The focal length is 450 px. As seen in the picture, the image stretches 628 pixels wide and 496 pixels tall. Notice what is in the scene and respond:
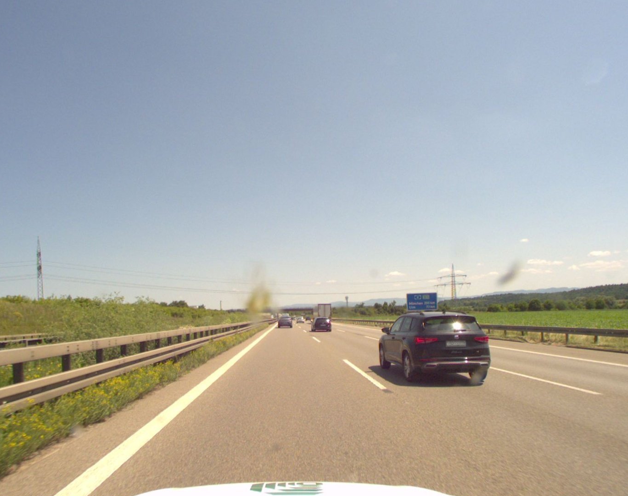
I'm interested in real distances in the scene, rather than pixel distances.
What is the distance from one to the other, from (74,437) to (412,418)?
4630 mm

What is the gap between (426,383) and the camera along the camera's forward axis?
862cm

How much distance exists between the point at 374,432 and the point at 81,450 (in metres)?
3.51

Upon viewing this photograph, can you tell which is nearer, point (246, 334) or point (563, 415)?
point (563, 415)

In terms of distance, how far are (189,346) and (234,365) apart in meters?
2.27

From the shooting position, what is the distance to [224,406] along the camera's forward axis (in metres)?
7.05

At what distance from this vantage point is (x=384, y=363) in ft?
45.3

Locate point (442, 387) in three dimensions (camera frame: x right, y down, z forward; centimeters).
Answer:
(257, 279, 890)

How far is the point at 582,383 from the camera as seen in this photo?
960 cm

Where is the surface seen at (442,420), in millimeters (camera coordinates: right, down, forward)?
(1809, 2419, 6175)

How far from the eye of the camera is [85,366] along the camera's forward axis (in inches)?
283

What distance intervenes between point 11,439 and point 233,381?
5950mm

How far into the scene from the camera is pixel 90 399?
6106mm

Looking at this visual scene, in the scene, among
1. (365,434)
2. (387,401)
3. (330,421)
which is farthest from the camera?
(387,401)

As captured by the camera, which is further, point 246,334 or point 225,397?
point 246,334

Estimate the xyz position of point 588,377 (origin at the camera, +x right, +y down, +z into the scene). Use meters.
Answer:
(6.34, 3.00, 10.53)

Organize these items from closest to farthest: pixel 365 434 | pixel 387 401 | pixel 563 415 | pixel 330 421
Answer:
1. pixel 365 434
2. pixel 330 421
3. pixel 563 415
4. pixel 387 401

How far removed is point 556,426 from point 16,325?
5261cm

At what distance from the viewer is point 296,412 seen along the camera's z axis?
6656mm

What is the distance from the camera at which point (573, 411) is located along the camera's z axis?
6.77m

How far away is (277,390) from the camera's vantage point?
28.8 ft

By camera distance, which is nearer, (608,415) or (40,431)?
(40,431)

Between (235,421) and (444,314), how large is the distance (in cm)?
468
